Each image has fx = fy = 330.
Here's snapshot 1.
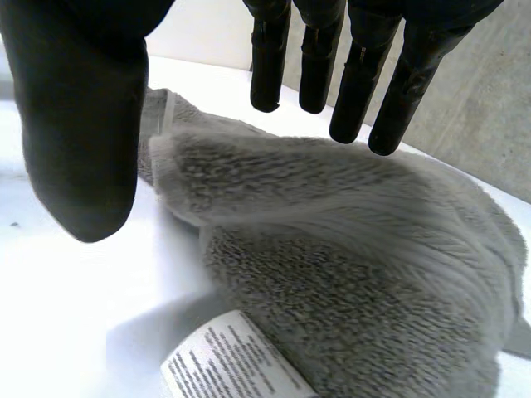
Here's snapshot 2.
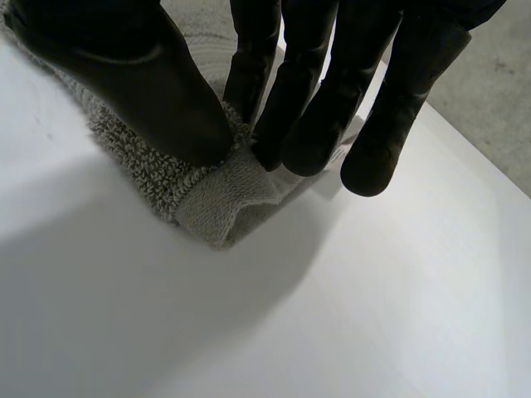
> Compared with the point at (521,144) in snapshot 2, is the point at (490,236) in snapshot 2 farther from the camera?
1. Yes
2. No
2
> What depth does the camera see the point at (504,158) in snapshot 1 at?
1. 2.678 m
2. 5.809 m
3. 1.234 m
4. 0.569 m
4
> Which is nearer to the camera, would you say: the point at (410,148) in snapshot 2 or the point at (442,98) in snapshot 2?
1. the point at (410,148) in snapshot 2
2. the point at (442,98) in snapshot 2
1
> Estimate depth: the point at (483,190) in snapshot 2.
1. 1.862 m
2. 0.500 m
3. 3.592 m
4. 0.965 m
2
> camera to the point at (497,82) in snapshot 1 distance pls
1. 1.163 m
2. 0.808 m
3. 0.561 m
3
